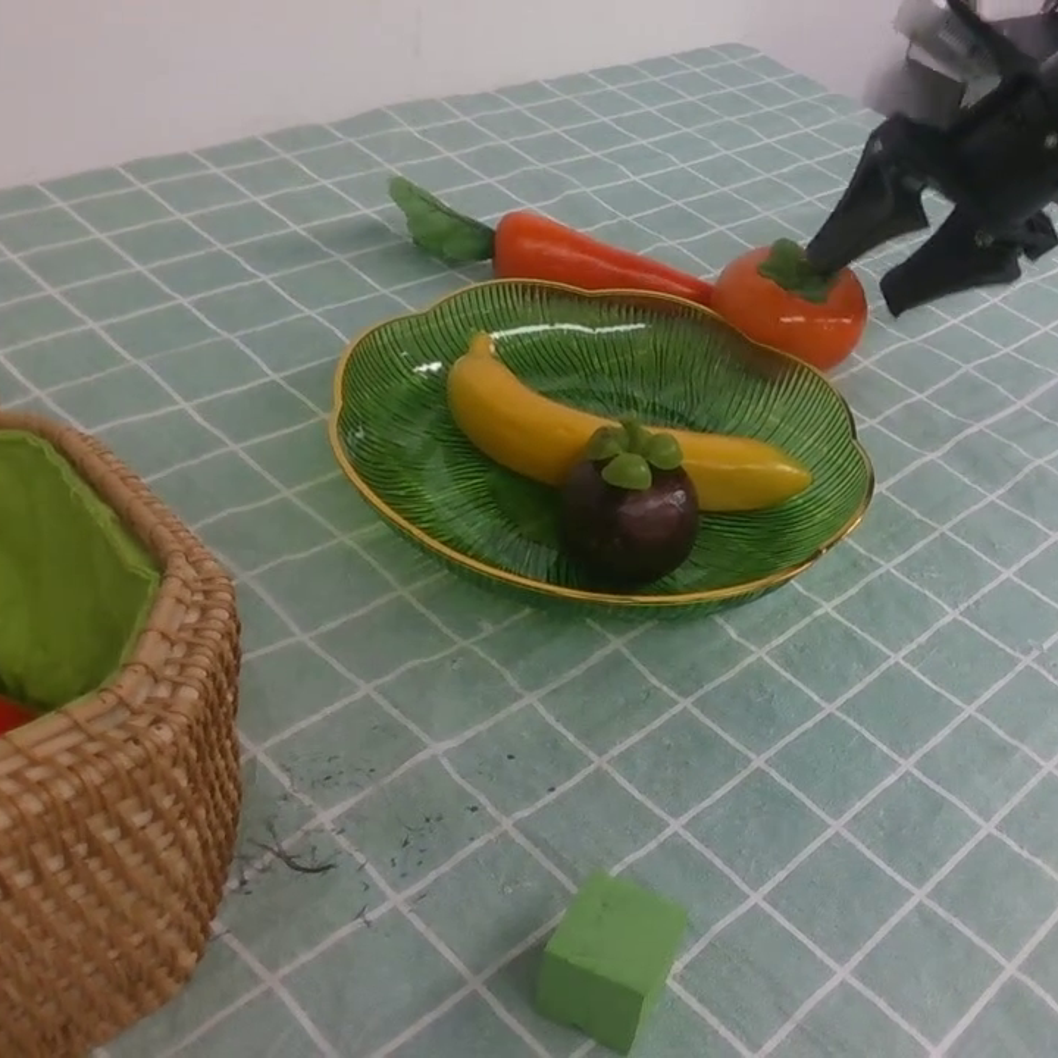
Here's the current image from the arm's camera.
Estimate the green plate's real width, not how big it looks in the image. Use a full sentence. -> In reality, the green plate is 24.5 centimetres wide.
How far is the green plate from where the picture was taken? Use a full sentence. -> The distance between the lens and the green plate is 69.1 centimetres.
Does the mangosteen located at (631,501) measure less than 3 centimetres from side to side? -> no
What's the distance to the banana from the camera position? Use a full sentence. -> By my estimate, the banana is 58.9 centimetres from the camera.
